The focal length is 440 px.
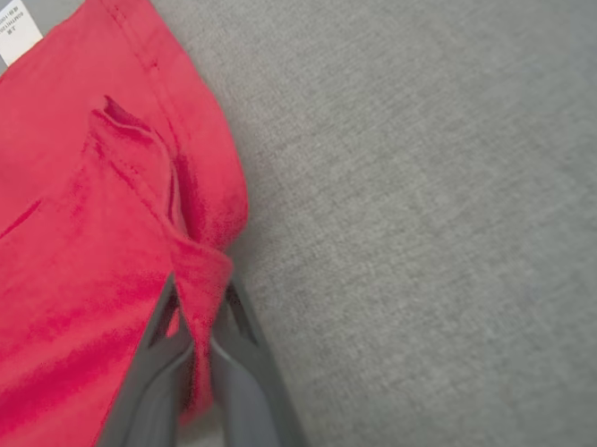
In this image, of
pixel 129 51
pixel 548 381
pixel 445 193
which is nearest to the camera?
pixel 548 381

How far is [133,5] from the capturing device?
0.635 ft

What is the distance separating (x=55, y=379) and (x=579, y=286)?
0.409 feet

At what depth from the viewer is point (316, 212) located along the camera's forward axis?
0.388 feet

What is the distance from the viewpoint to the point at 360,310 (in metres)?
0.102

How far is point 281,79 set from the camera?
0.148 meters

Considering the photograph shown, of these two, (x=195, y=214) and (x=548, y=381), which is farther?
(x=195, y=214)

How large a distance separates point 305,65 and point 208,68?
0.040 metres

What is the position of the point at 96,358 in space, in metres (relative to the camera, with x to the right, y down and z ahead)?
(-0.055, 0.037, 0.112)

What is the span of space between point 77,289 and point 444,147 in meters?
0.109

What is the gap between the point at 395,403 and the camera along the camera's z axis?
0.299 ft

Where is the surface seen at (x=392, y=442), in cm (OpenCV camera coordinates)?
(1.7, 4.1, 8.8)

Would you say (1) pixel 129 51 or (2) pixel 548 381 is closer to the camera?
(2) pixel 548 381

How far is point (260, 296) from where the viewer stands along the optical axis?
114 mm

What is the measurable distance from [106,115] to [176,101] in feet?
0.089

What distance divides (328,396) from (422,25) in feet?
0.350

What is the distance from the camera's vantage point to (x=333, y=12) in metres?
0.156

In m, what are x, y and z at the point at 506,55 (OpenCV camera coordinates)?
(0.050, -0.041, 0.123)

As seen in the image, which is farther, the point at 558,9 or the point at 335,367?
the point at 558,9

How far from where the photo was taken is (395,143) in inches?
4.76

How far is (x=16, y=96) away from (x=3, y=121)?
15 millimetres

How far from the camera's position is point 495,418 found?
0.086 meters

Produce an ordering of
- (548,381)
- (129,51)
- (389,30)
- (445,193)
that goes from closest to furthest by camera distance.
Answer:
(548,381)
(445,193)
(389,30)
(129,51)
